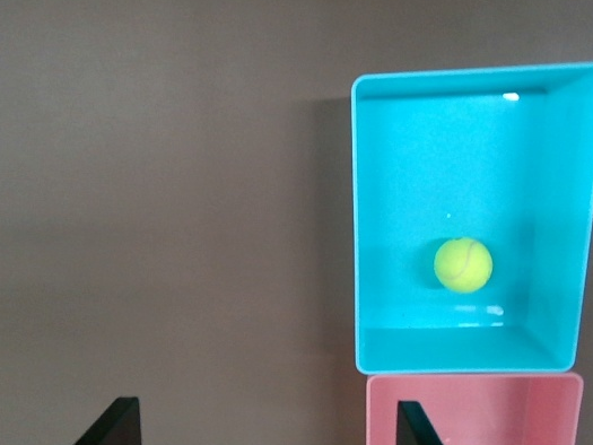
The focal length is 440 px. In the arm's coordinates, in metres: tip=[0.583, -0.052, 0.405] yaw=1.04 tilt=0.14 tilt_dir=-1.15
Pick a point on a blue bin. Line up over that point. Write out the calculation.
Blue bin: at (373, 206)
Where the gripper would land: (314, 226)
Error right in the picture ≈ 0.074 m
Error up in the picture ≈ 0.026 m
Picture right, in the arm's axes = (cos(yaw), sin(yaw)) = (cos(1.04), sin(1.04)) = (0.506, 0.862)
Picture up, in the arm's axes = (-sin(yaw), cos(yaw)) = (-0.862, 0.506)
Move = error right × picture right + error up × picture up = 0.074 × (0.506, 0.862) + 0.026 × (-0.862, 0.506) = (0.015, 0.077) m
Target = tip + move = (0.583, -0.052) + (0.015, 0.077) = (0.598, 0.025) m
Length of the move = √(0.015² + 0.077²) = 0.078 m
Lined up before moving (within 0.02 m)? 0.078 ≥ 0.02, so no
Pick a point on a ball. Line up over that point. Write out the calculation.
Ball: at (463, 262)
Where the gripper would land: (314, 226)
Error right in the picture ≈ 0.174 m
Error up in the picture ≈ -0.032 m
Picture right, in the arm's axes = (cos(yaw), sin(yaw)) = (cos(1.04), sin(1.04)) = (0.506, 0.862)
Picture up, in the arm's axes = (-sin(yaw), cos(yaw)) = (-0.862, 0.506)
Move = error right × picture right + error up × picture up = 0.174 × (0.506, 0.862) + (-0.032) × (-0.862, 0.506) = (0.116, 0.134) m
Target = tip + move = (0.583, -0.052) + (0.116, 0.134) = (0.699, 0.082) m
Length of the move = √(0.116² + 0.134²) = 0.177 m
Lined up before moving (within 0.02 m)? 0.177 ≥ 0.02, so no
